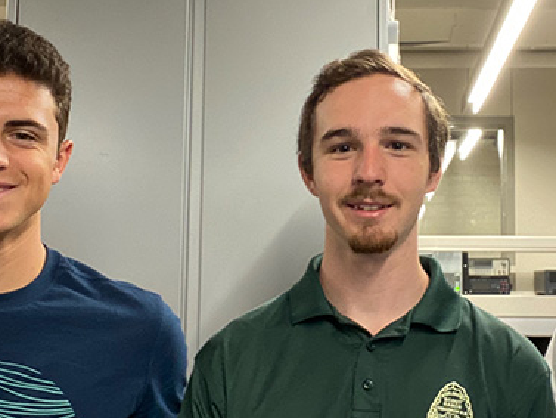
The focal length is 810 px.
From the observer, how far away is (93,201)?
6.72 ft

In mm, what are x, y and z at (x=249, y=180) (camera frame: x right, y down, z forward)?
(-65, -66, 2009)

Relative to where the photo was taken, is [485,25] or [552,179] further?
[552,179]

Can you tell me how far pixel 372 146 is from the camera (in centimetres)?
123

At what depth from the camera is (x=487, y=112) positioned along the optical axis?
6531 mm

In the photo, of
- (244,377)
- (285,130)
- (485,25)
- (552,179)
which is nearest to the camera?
(244,377)

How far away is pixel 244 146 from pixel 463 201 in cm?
496

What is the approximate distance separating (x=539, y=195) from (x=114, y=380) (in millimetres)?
5596

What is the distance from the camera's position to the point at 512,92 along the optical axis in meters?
6.49

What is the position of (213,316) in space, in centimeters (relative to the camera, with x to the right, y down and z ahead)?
(-16, 26, 199)

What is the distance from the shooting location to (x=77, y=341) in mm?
1301

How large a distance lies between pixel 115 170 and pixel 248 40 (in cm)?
46

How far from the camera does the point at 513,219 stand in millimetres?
6385

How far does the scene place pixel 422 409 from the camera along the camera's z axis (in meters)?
1.13

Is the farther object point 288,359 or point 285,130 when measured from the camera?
point 285,130

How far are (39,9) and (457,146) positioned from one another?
496cm

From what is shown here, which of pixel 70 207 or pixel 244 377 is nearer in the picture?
pixel 244 377

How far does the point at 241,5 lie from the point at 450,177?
16.1ft

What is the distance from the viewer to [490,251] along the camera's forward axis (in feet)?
9.63

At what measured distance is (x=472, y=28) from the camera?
544cm

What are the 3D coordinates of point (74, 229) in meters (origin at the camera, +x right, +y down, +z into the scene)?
(-0.49, 0.05, 2.05)

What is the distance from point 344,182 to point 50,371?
1.76 feet

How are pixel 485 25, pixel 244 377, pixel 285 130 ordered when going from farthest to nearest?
pixel 485 25 > pixel 285 130 > pixel 244 377
